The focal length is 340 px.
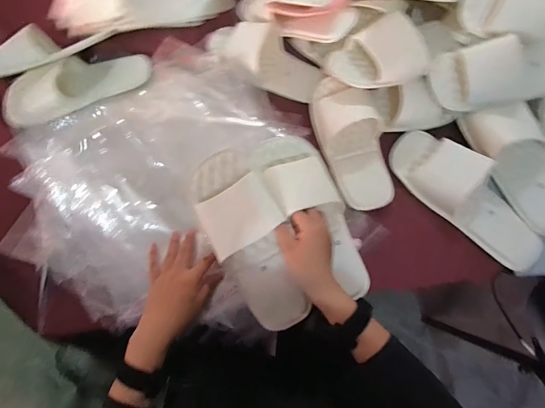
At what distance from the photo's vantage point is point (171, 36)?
0.67 meters

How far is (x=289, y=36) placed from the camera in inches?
24.93

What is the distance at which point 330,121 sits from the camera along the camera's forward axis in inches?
21.91

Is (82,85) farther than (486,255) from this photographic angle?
Yes

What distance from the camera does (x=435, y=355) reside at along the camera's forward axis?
1034mm

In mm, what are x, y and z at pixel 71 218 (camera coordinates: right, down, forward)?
(-309, 22, 520)

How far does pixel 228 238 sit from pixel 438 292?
84.3 centimetres

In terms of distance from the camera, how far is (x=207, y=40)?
25.28 inches

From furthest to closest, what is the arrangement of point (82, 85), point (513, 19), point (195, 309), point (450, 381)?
point (450, 381), point (82, 85), point (513, 19), point (195, 309)

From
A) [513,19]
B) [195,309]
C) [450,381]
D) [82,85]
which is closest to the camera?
[195,309]

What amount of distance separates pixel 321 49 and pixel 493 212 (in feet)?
1.34

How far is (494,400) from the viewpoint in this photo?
3.174 ft

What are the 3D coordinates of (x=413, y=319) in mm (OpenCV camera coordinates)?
(447, 367, 1067)

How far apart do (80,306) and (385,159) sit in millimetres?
539

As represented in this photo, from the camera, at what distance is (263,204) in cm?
46.6

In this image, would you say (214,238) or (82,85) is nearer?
(214,238)

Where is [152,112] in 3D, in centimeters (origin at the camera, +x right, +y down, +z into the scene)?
(-20.4, -15.5, 57.2)

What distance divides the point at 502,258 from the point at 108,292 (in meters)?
0.60

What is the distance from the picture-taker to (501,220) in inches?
20.84

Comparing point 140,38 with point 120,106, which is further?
point 140,38

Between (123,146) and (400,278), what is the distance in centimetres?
48.6

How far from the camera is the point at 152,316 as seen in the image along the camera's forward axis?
1.491 ft

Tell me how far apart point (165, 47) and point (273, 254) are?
462 millimetres
